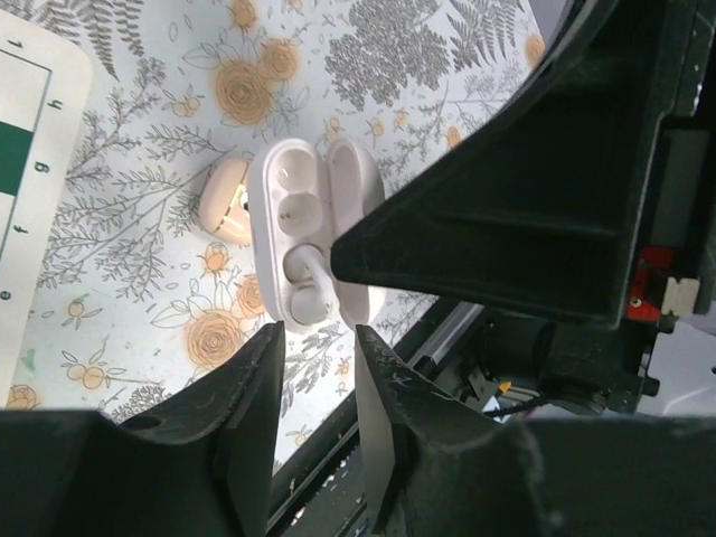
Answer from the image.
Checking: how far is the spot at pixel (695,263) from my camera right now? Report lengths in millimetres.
118 mm
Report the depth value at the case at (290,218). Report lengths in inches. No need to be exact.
6 in
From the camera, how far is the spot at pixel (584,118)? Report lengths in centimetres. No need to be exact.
13 cm
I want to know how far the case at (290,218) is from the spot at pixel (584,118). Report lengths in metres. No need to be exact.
0.09 m
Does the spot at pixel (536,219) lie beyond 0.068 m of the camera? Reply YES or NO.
YES
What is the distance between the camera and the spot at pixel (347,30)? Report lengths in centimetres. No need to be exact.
39 cm
